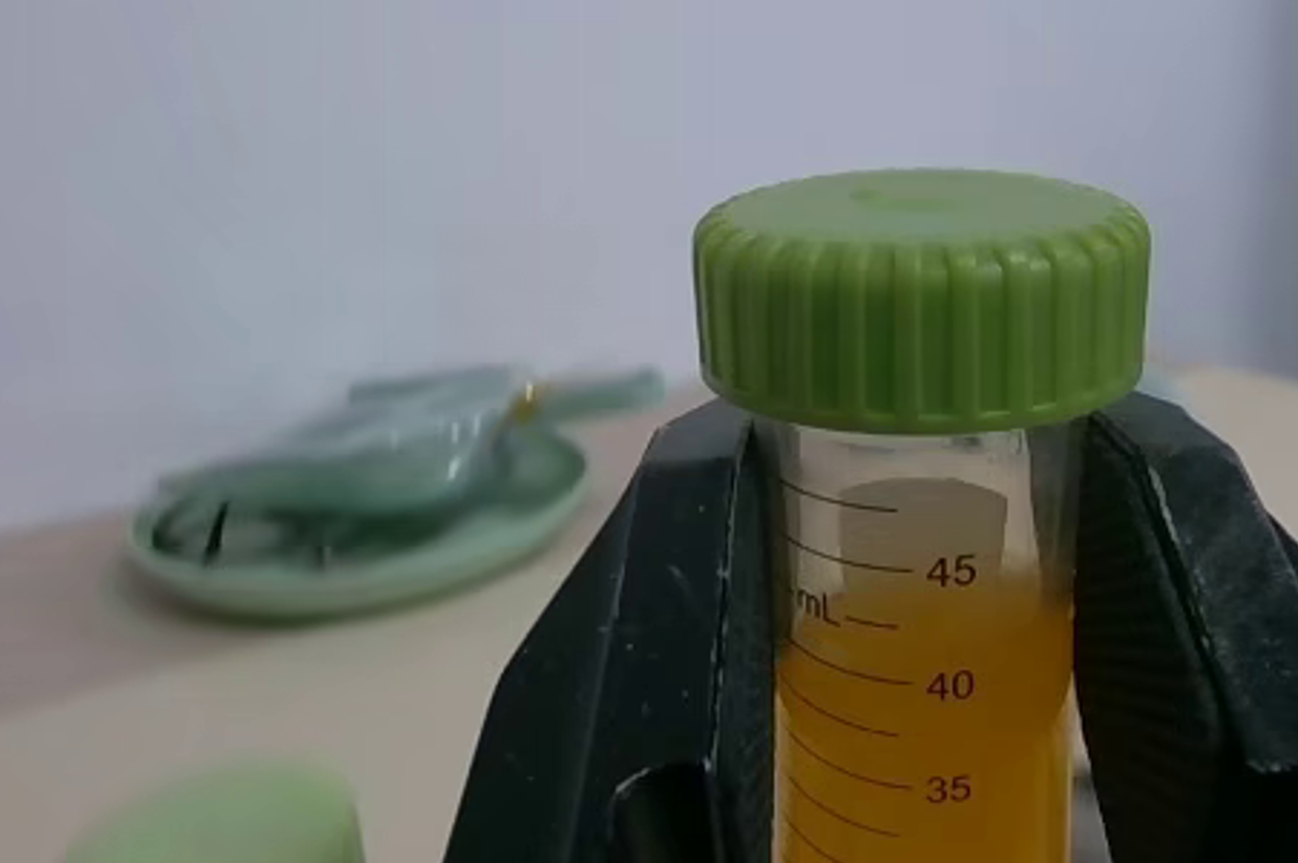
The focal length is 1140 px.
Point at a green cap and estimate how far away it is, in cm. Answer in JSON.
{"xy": [908, 303], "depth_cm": 7.0}
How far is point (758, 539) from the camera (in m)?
0.09
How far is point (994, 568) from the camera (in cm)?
8.4
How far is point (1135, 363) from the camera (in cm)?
8.1
